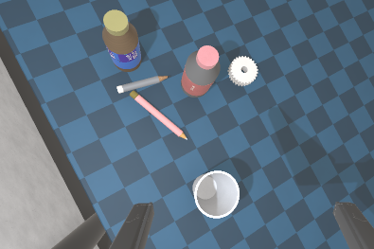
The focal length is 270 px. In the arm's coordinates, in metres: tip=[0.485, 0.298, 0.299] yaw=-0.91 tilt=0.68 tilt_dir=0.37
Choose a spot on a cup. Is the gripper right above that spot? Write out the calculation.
Cup: pixel (216, 193)
Going straight down, the gripper lands at: (181, 173)
Gap right in the picture ~ 0.061 m
Gap up in the picture ~ -0.034 m
Picture right, in the arm's axes = (cos(yaw), sin(yaw)) = (cos(-0.91), sin(-0.91)) = (0.614, -0.790)
Picture up, in the arm's axes = (-sin(yaw), cos(yaw)) = (0.790, 0.614)
Move = gap right * picture right + gap up * picture up = 0.061 * (0.614, -0.790) + (-0.034) * (0.790, 0.614) = (0.011, -0.069) m
New position = tip + move = (0.485, 0.298) + (0.011, -0.069) = (0.496, 0.229) m
Distance to move = sqrt(0.011**2 + (-0.069)**2) = 0.070 m
Lined up (within 0.02 m)? 0.070 >= 0.02, so no
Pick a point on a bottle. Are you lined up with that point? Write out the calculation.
Bottle: pixel (200, 71)
Going straight down, the gripper lands at: (181, 173)
Gap right in the picture ~ 0.013 m
Gap up in the picture ~ 0.149 m
Picture right, in the arm's axes = (cos(yaw), sin(yaw)) = (cos(-0.91), sin(-0.91)) = (0.614, -0.790)
Picture up, in the arm's axes = (-sin(yaw), cos(yaw)) = (0.790, 0.614)
Move = gap right * picture right + gap up * picture up = 0.013 * (0.614, -0.790) + 0.149 * (0.790, 0.614) = (0.126, 0.081) m
New position = tip + move = (0.485, 0.298) + (0.126, 0.081) = (0.611, 0.379) m
Distance to move = sqrt(0.126**2 + 0.081**2) = 0.150 m
Lined up (within 0.02 m)? 0.150 >= 0.02, so no
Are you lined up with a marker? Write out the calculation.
Marker: pixel (157, 115)
Going straight down, the gripper lands at: (181, 173)
Gap right in the picture ~ -0.045 m
Gap up in the picture ~ 0.101 m
Picture right, in the arm's axes = (cos(yaw), sin(yaw)) = (cos(-0.91), sin(-0.91)) = (0.614, -0.790)
Picture up, in the arm's axes = (-sin(yaw), cos(yaw)) = (0.790, 0.614)
Move = gap right * picture right + gap up * picture up = -0.045 * (0.614, -0.790) + 0.101 * (0.790, 0.614) = (0.052, 0.098) m
New position = tip + move = (0.485, 0.298) + (0.052, 0.098) = (0.537, 0.396) m
Distance to move = sqrt(0.052**2 + 0.098**2) = 0.111 m
Lined up (within 0.02 m)? 0.111 >= 0.02, so no
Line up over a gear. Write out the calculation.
Gear: pixel (244, 66)
Going straight down, the gripper lands at: (181, 173)
Gap right in the picture ~ 0.113 m
Gap up in the picture ~ 0.199 m
Picture right, in the arm's axes = (cos(yaw), sin(yaw)) = (cos(-0.91), sin(-0.91)) = (0.614, -0.790)
Picture up, in the arm's axes = (-sin(yaw), cos(yaw)) = (0.790, 0.614)
Move = gap right * picture right + gap up * picture up = 0.113 * (0.614, -0.790) + 0.199 * (0.790, 0.614) = (0.227, 0.033) m
New position = tip + move = (0.485, 0.298) + (0.227, 0.033) = (0.712, 0.331) m
Distance to move = sqrt(0.227**2 + 0.033**2) = 0.229 m
Lined up already (within 0.02 m)? 0.229 >= 0.02, so no
